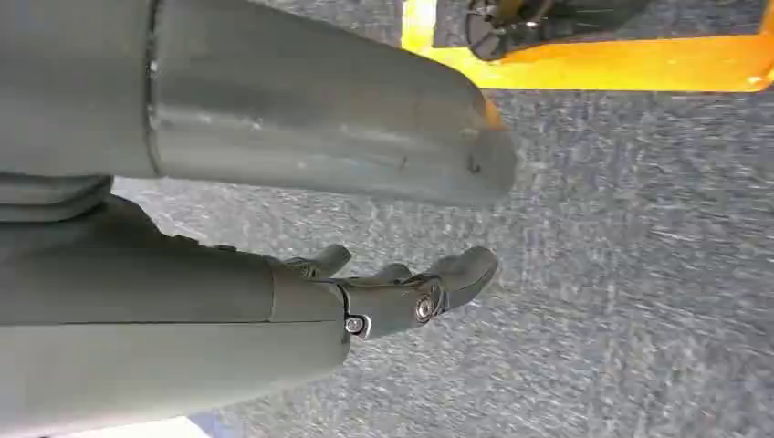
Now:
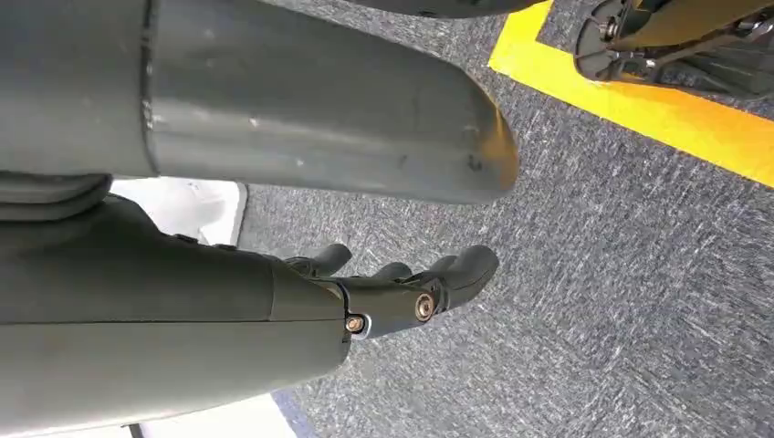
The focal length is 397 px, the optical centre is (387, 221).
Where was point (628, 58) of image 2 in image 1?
[512, 31]
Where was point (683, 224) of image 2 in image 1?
[614, 149]
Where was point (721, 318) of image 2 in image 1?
[683, 217]
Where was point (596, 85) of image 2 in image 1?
[496, 63]
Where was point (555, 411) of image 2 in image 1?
[581, 376]
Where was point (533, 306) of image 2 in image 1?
[520, 280]
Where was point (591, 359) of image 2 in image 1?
[592, 307]
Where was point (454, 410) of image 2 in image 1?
[485, 424]
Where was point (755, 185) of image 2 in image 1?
[654, 94]
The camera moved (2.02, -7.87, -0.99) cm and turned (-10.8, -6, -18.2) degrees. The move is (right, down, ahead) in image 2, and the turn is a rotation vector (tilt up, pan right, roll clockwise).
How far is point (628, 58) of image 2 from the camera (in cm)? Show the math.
In image 1: (512, 31)
Lens distortion: small
Without the rotation = (512, 31) rotated by (10.8, 6, 18.2) degrees = (652, -16)
Parallax in y = -16 - 58 = -74 px
Pixels from centre = -16 - 221 = -237 px
Depth = (focal length * move down - pixels from centre * move ahead) / parallax = (397 * (-7.87) - (-237) * (-0.99)) / (-74) = (-3124.39 - 234.63) / (-74) = -3359.02 / (-74) = 45.4 cm
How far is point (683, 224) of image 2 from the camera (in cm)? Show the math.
In image 1: (614, 149)
Lens distortion: small
Without the rotation = (614, 149) rotated by (10.8, 6, 18.2) degrees = (708, 153)
Parallax in y = 153 - 224 = -71 px
Pixels from centre = 153 - 221 = -68 px
Depth = (focal length * move down - pixels from centre * move ahead) / parallax = (397 * (-7.87) - (-68) * (-0.99)) / (-71) = (-3124.39 - 67.32) / (-71) = -3191.71 / (-71) = 45.0 cm
